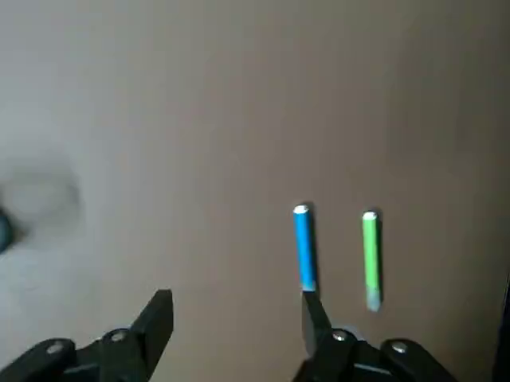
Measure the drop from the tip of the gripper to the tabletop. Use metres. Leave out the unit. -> 0.202
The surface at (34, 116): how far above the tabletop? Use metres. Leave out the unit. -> 0.000
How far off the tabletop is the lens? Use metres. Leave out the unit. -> 0.339
